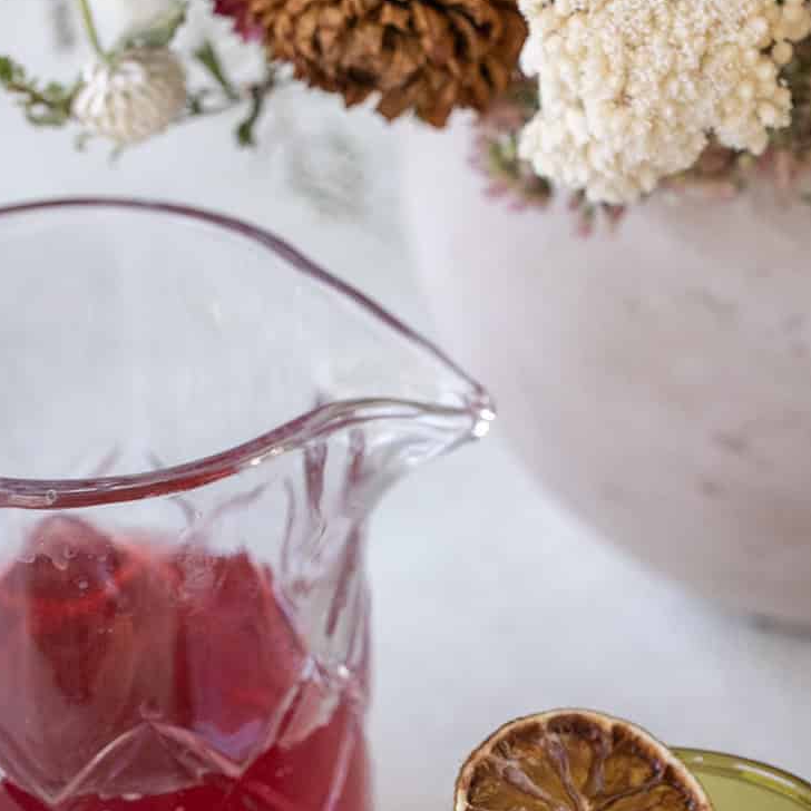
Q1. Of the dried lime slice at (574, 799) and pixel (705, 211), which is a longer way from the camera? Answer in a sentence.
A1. Pixel (705, 211) is the farther one.

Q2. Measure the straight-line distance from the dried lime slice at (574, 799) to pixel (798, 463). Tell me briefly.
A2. 17.2 centimetres or so.

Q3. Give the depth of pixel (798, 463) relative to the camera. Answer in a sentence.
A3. It's about 80.9 centimetres away.

